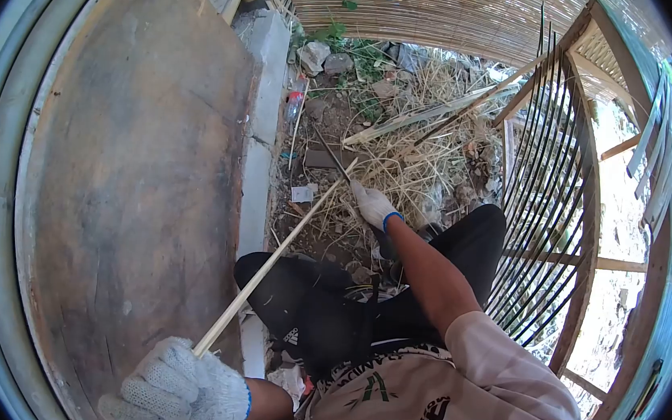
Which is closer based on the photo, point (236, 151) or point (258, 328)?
point (236, 151)

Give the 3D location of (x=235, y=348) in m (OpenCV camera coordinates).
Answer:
(-0.307, 0.429, 0.636)

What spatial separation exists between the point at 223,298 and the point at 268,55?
33.02 inches

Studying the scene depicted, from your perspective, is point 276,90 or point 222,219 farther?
point 276,90

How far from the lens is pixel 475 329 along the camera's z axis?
0.24 metres

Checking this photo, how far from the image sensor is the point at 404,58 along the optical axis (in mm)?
974

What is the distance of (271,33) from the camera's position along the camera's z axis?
764 mm

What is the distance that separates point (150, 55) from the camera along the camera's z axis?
1.031ft

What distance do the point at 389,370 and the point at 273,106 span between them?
0.92 metres

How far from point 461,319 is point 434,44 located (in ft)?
3.97

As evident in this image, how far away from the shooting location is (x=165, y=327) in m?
0.37

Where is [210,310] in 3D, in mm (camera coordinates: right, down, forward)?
(-320, 260, 540)

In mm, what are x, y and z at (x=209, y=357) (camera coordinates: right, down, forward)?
(-104, 124, 161)

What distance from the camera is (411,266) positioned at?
410mm

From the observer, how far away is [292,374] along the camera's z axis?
2.810 ft

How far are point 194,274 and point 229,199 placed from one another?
245mm

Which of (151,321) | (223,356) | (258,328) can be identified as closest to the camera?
(151,321)

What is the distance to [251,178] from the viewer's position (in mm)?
772

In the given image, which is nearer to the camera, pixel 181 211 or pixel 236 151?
pixel 181 211

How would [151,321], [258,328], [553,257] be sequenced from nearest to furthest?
[151,321] < [553,257] < [258,328]

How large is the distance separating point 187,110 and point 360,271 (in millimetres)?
768

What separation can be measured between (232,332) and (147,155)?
21.40 inches

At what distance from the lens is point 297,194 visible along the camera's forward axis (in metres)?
0.98
